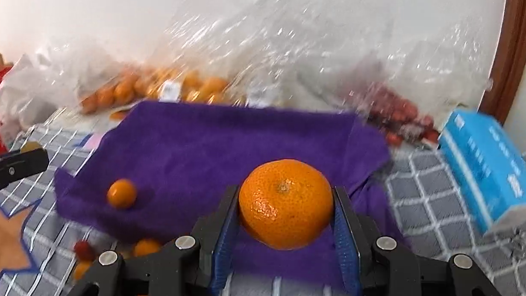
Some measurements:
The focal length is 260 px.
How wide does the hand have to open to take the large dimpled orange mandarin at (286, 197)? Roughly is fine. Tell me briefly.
The large dimpled orange mandarin at (286, 197) measures 4 cm across.
